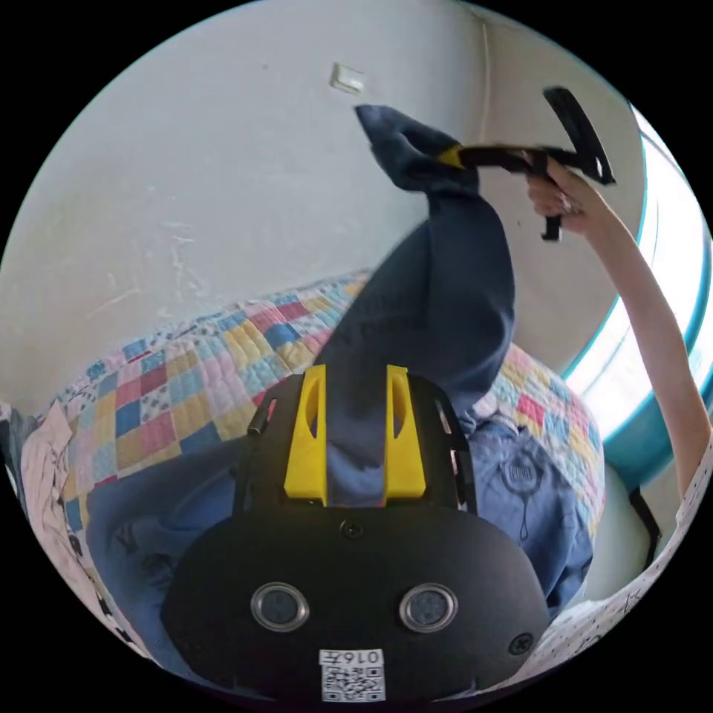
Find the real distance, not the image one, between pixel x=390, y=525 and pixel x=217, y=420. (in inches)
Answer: 11.6 in
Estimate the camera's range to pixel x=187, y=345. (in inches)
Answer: 13.2 in
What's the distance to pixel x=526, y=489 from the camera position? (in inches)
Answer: 7.9 in
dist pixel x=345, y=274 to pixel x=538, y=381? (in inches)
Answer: 23.6 in
